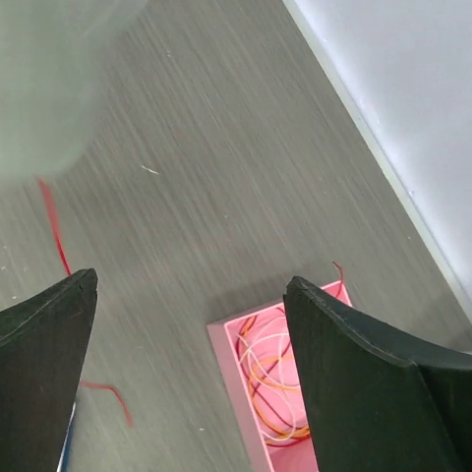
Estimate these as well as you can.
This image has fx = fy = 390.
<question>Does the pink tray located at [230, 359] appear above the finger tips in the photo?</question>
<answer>No.</answer>
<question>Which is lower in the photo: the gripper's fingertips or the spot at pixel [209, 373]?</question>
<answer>In the photo, the spot at pixel [209, 373] appears lower than the gripper's fingertips.</answer>
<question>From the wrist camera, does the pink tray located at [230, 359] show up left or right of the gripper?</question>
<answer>Hmm, right.</answer>
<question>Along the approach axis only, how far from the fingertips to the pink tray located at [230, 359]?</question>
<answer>Approx. 74 millimetres.</answer>
